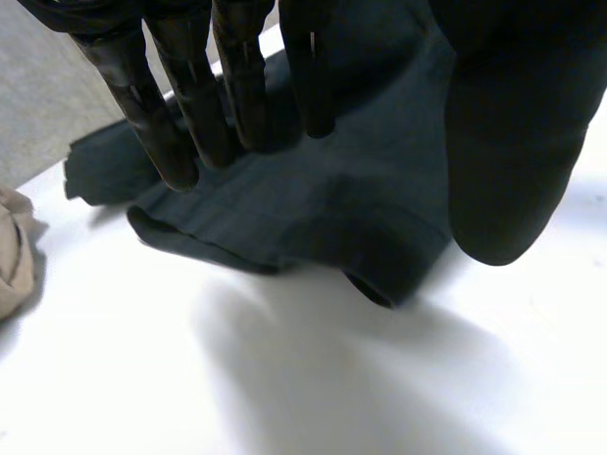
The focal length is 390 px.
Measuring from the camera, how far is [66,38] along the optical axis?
65.1 centimetres

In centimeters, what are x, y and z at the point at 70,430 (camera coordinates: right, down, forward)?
(-12.0, 10.4, 19.6)

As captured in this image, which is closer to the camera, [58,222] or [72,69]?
[58,222]

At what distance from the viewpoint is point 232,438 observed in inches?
6.65

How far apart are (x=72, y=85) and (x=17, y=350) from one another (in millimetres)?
571

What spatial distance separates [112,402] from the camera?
0.649 ft

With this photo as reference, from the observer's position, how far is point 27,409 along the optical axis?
21.5 cm

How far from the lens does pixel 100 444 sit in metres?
0.19

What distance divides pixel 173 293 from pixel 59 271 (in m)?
0.14

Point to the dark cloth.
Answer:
(317,207)

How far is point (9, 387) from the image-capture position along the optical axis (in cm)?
23.2

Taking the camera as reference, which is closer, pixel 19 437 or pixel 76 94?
pixel 19 437

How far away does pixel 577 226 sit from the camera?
189mm

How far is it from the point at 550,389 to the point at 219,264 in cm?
18.5

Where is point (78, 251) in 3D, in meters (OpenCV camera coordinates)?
(-0.195, 0.021, 0.334)

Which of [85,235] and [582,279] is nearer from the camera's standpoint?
[582,279]

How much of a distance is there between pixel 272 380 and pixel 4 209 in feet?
0.94

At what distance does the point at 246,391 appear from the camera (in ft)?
0.60
